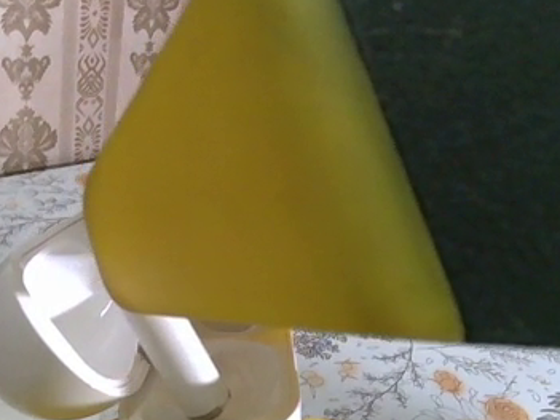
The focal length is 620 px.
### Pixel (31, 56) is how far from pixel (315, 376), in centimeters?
38.4 cm

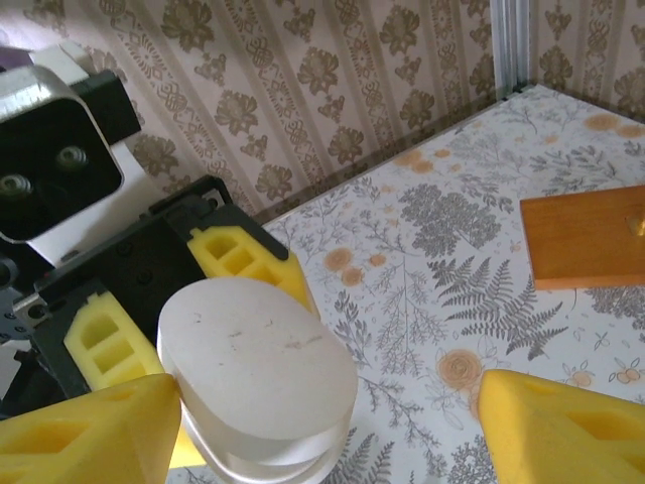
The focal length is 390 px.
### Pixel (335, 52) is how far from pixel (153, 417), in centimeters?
61.3 cm

